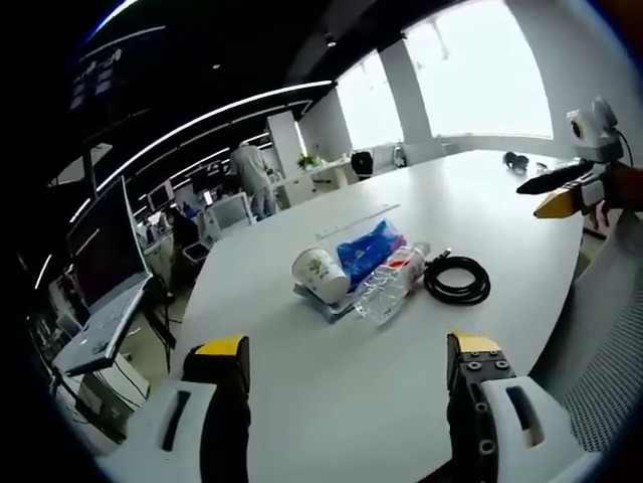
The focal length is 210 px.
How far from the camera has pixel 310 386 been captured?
21.3 cm

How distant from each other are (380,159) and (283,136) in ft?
12.652

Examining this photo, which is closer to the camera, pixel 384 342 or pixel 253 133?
pixel 384 342

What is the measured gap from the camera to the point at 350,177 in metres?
3.777

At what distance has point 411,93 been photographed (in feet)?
7.773

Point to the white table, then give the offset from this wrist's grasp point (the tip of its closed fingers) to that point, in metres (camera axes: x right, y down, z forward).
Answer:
[301, 403], offset (-0.044, 0.127, 0.070)

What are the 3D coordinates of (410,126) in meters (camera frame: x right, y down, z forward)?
(1.046, -1.863, 2.760)

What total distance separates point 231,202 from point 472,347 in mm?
2378

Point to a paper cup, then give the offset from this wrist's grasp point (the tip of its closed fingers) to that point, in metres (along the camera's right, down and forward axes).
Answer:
[319, 273], offset (-0.031, -0.012, 0.196)

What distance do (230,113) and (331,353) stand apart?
5317mm

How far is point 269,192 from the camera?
258.7 centimetres

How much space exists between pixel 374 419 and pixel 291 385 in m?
0.111

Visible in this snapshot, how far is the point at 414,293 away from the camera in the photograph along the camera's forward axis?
0.312 metres

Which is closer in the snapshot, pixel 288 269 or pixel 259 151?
pixel 288 269

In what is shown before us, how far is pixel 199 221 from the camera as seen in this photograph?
7.147 ft

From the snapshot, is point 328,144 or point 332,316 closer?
point 332,316

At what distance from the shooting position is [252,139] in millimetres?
5015

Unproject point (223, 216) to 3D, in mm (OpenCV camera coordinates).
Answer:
(-1297, -340, 2049)

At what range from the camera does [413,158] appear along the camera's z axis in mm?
1550
